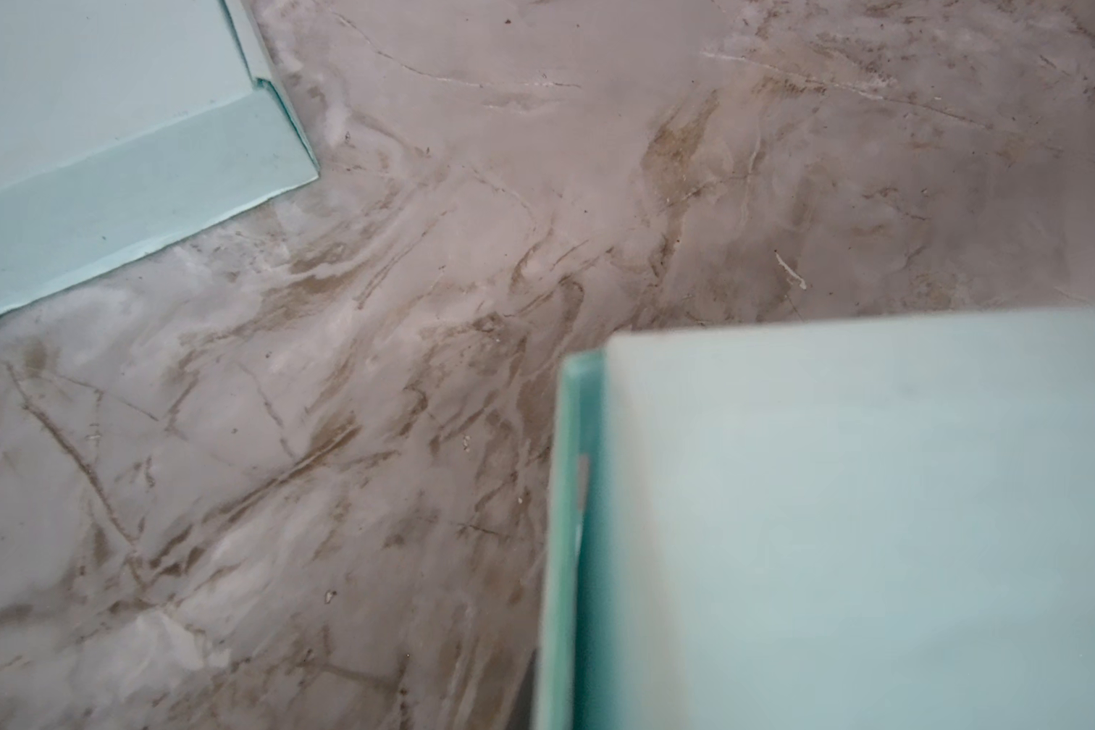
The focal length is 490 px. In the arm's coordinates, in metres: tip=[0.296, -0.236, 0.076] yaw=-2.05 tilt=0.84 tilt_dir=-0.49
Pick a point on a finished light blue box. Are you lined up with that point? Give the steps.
Finished light blue box: at (93, 124)
Going straight down, the gripper lands at: (568, 651)
Error right in the picture ≈ -0.167 m
Error up in the picture ≈ 0.161 m
Picture right, in the arm's axes = (cos(yaw), sin(yaw)) = (cos(-2.05), sin(-2.05)) = (-0.461, -0.887)
Picture up, in the arm's axes = (-sin(yaw), cos(yaw)) = (0.887, -0.461)
Move = error right * picture right + error up * picture up = -0.167 * (-0.461, -0.887) + 0.161 * (0.887, -0.461) = (0.220, 0.074) m
New position = tip + move = (0.296, -0.236) + (0.220, 0.074) = (0.516, -0.162) m
Distance to move = sqrt(0.220^2 + 0.074^2) = 0.232 m
Lined up (within 0.02 m)? 0.232 >= 0.02, so no
